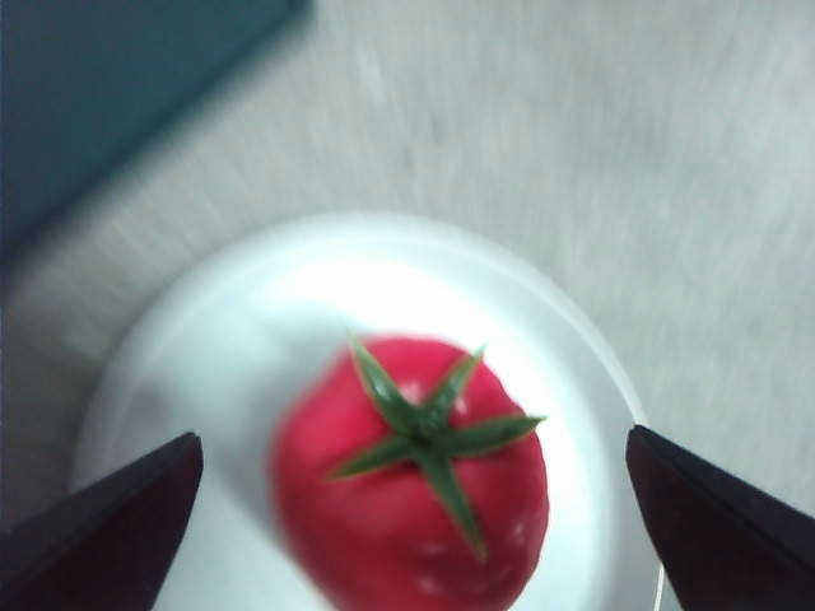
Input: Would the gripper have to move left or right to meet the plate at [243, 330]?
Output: Left
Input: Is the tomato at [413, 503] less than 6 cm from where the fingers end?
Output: Yep
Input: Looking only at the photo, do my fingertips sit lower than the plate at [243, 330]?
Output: Yep
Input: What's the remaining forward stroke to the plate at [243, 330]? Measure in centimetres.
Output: Around 8.9 cm
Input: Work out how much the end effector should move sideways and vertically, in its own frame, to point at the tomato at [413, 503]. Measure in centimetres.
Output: 0.2 cm left / 2.7 cm down
